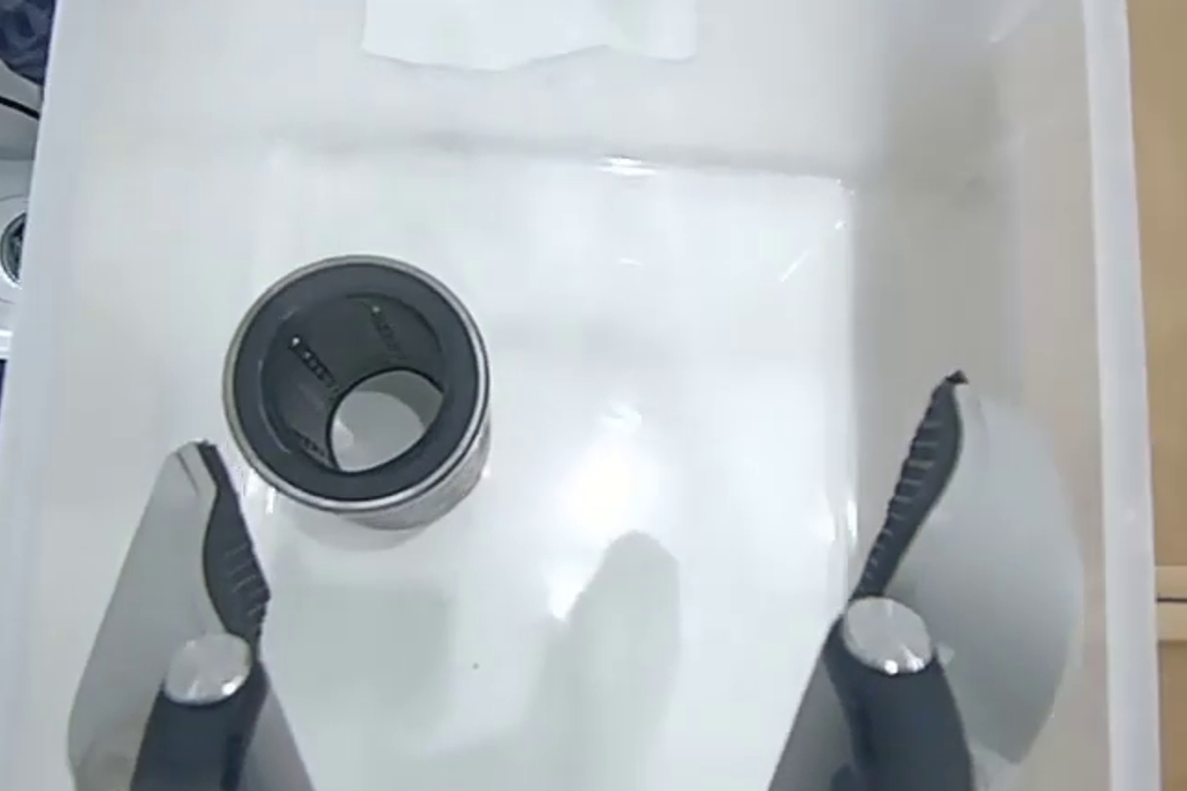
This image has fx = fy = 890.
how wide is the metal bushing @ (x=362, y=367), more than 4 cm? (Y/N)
Y

